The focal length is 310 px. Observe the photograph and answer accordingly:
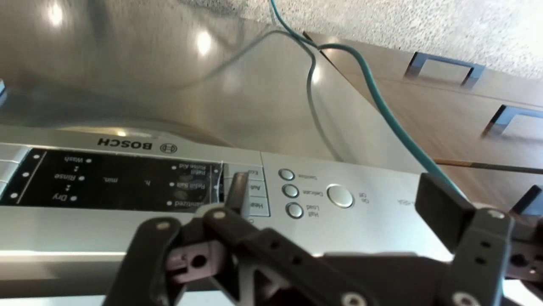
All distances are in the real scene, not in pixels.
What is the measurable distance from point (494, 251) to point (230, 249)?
0.250 ft

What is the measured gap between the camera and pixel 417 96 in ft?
1.91

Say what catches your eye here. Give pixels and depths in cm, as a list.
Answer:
- round silver power button [340, 195]: 23.8 cm
- dark display [114, 178]: 19.4 cm

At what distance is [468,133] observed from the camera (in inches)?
19.02

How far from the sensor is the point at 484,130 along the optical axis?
51.4 centimetres

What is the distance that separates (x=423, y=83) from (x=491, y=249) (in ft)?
2.15

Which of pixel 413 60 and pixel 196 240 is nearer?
pixel 196 240

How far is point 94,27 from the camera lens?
48.0 centimetres

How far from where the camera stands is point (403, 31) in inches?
38.47

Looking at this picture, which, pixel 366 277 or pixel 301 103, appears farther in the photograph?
pixel 301 103

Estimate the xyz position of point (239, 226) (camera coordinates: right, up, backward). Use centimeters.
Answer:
(-1.2, -2.5, -10.8)

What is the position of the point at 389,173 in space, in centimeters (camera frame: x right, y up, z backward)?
(10.5, -1.8, -28.4)

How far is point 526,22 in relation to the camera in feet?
3.38

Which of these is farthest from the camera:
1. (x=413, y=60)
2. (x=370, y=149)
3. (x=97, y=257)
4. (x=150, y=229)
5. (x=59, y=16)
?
(x=413, y=60)

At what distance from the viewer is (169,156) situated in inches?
8.63

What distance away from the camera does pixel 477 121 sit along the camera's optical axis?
544mm

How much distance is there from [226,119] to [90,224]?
18.6cm

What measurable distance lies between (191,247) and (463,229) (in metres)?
0.10
